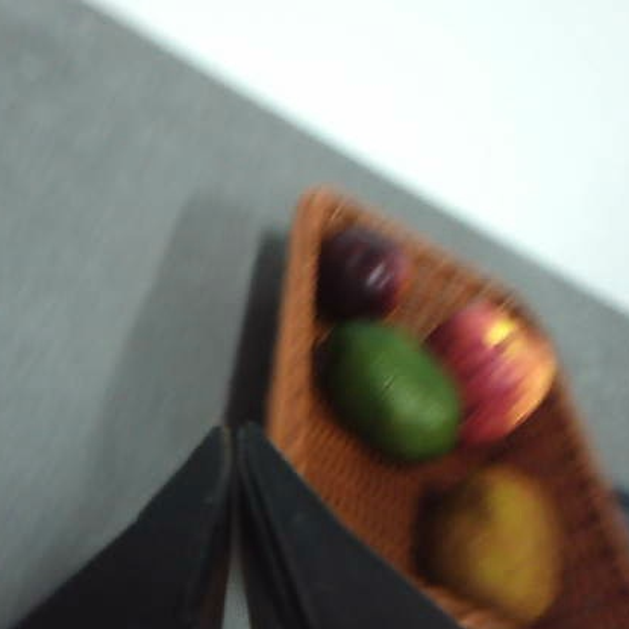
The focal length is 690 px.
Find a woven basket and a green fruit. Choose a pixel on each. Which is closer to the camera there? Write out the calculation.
Woven basket: at (607, 600), depth ≈ 30.8 cm
Green fruit: at (391, 391), depth ≈ 34.1 cm
Depths: 30.8 < 34.1
Closer: woven basket
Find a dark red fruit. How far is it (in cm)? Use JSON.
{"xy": [364, 270], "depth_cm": 41.3}
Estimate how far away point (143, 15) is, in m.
0.694
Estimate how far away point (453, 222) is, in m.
0.756
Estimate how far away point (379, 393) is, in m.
0.342
